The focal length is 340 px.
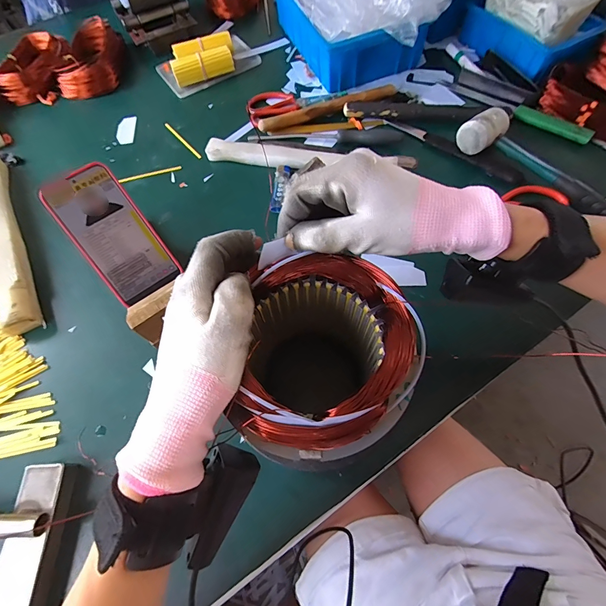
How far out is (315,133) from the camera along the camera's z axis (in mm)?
553

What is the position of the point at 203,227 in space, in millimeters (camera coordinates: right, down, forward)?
(-144, -109, 485)

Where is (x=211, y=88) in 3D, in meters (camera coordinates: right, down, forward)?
(-0.171, -0.402, 0.632)

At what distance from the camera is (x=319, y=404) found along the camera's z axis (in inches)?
18.09

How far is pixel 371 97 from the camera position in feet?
1.90

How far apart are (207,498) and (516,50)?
2.466 feet

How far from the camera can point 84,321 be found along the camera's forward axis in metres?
0.43

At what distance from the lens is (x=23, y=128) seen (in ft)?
2.01

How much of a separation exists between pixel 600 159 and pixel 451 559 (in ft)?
1.96

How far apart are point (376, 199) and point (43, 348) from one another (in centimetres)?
43.7

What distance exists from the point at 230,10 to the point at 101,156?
469 millimetres

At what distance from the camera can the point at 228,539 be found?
1.036 feet

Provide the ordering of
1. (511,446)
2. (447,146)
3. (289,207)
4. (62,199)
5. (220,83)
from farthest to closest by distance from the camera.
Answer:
(511,446) → (220,83) → (447,146) → (62,199) → (289,207)

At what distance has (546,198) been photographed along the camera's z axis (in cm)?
46.9

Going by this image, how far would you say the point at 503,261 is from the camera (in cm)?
24.7

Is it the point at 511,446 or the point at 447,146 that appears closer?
the point at 447,146

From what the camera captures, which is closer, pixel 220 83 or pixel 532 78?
pixel 532 78

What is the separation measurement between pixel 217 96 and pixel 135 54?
245 millimetres

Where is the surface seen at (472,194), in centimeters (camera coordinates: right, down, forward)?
(11.2, -7.2, 22.2)

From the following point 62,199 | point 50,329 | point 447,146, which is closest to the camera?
point 62,199

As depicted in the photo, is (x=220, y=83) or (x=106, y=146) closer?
(x=106, y=146)

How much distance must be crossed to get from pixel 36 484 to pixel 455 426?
559 mm

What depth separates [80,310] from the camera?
0.44 metres
